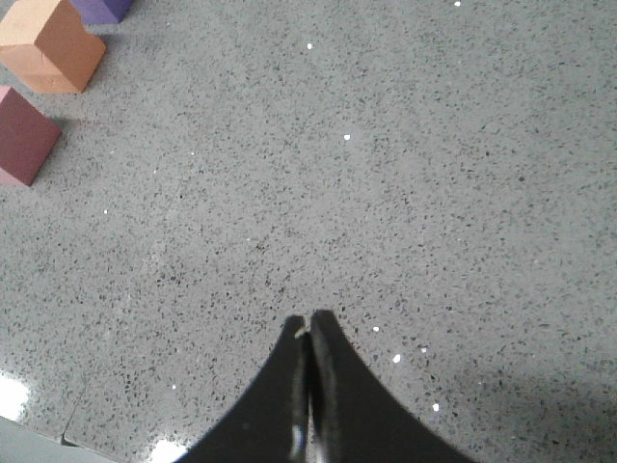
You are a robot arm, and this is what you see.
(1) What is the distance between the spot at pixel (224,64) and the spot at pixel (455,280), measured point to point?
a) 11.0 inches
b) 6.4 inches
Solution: a
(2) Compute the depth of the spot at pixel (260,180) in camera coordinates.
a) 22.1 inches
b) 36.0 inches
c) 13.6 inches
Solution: c
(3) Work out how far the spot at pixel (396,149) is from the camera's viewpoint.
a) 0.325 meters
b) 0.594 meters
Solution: a
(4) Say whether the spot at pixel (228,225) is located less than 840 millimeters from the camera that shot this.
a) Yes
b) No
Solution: a
